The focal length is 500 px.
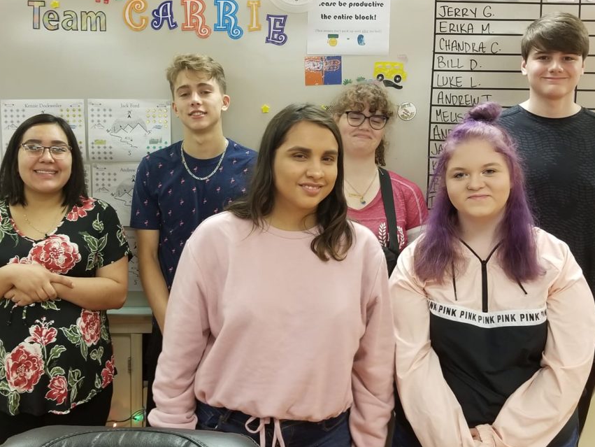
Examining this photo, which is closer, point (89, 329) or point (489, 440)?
point (489, 440)

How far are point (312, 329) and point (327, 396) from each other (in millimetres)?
176

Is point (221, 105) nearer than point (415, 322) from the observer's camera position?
No

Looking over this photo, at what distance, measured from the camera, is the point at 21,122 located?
6.42ft

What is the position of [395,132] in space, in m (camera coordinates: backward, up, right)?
(-2.05, 0.37, 0.40)

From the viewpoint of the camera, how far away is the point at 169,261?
187cm

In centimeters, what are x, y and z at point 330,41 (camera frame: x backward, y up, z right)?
(-196, 71, 13)

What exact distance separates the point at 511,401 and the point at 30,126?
1662 millimetres

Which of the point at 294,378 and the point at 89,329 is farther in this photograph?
the point at 89,329

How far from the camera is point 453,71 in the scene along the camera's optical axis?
201cm

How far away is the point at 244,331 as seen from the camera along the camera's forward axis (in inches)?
46.1

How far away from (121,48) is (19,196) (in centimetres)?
71

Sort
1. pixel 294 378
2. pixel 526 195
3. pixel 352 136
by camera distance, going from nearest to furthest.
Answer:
pixel 294 378
pixel 526 195
pixel 352 136

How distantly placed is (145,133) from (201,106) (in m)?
0.35

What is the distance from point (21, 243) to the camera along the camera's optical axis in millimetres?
1558

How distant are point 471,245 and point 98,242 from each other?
1169mm

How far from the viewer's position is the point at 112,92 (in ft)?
6.42

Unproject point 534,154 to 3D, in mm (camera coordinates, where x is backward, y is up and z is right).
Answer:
(-1691, 230, 788)

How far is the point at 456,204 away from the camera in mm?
1328

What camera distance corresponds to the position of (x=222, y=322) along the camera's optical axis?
1211 mm

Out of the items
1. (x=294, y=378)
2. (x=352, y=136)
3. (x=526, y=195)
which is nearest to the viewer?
(x=294, y=378)

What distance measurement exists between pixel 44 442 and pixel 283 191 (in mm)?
714

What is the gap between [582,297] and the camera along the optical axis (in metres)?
1.30
